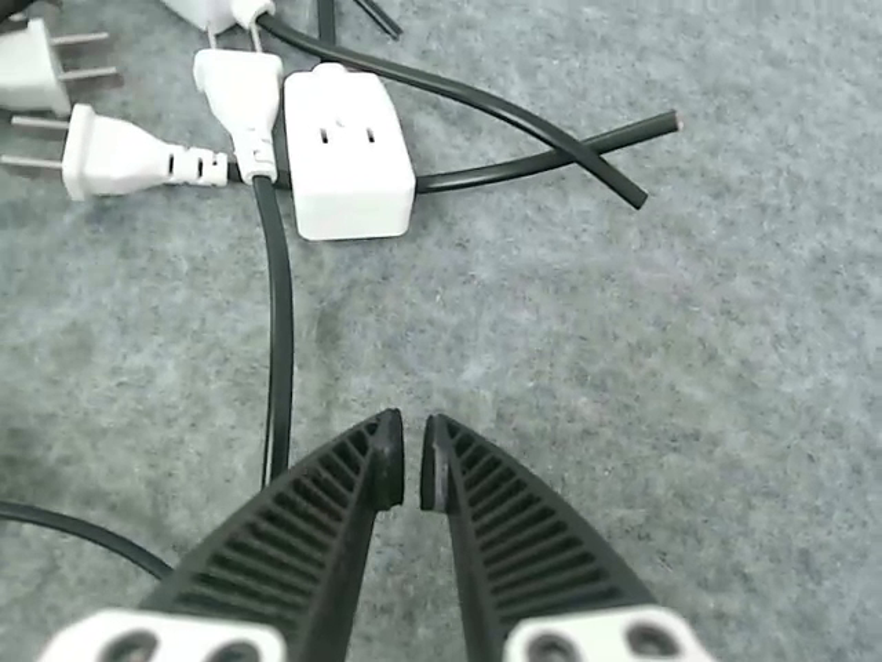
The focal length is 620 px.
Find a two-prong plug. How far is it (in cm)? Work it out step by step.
Location: (112, 157)
Opposite edges: (103, 195), (129, 123)
Size in pixels = sqrt((129 - 103)^2 + (195 - 123)^2) = 77 px
Physical size ≈ 2.1 cm
Depth = focal length * physical size / size in pixels = 620 * 2.1 / 77 = 16.9 cm
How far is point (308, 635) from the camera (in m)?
0.08
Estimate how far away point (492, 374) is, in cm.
17.3
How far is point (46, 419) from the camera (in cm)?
14.6
